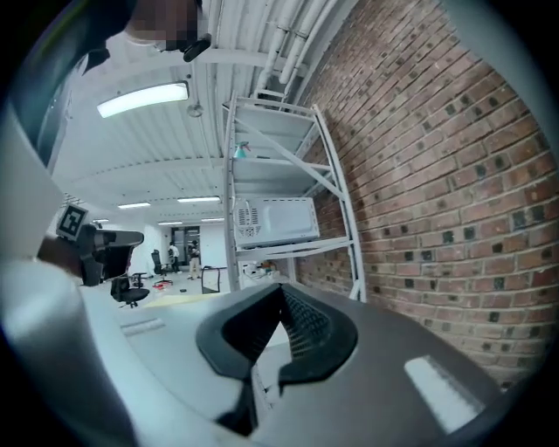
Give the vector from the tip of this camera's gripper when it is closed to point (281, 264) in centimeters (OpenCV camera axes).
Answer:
(-2.0, 62.7, 182.2)

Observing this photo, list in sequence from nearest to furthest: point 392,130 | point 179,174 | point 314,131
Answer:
point 392,130, point 314,131, point 179,174

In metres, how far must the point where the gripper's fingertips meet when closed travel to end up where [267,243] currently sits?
0.559

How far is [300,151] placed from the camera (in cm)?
113.8

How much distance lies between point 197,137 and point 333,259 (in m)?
2.606

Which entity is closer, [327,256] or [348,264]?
[348,264]

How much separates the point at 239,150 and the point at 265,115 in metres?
0.326

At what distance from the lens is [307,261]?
127.6 centimetres

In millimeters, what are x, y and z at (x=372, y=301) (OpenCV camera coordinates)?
(507, 466, 595)

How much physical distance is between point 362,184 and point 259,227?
60.2cm

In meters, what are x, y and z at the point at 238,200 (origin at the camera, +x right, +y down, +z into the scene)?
(-0.232, -0.101, 0.648)

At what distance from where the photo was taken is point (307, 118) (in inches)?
31.62

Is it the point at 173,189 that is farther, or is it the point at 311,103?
the point at 173,189

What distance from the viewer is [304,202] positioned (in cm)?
76.1

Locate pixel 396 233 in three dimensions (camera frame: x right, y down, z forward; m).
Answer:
(0.514, 0.061, 0.488)

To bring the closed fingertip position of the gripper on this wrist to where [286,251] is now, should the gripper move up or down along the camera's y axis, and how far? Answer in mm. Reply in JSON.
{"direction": "down", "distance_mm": 83}

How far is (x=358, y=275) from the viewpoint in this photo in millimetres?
604

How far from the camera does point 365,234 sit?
660 millimetres

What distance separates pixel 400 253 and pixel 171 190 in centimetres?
485.0

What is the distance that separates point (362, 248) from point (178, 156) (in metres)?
3.210

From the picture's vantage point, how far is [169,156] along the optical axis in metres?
1.971

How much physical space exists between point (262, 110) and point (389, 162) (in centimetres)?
80.1

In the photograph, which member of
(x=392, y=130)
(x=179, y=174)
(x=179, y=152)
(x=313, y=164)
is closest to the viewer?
(x=392, y=130)

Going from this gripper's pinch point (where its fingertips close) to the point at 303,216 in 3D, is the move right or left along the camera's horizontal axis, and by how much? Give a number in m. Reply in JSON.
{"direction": "right", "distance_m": 0.120}

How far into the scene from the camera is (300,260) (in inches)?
55.01

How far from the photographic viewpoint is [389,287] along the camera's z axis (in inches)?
20.09

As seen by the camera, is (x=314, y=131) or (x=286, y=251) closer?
(x=286, y=251)
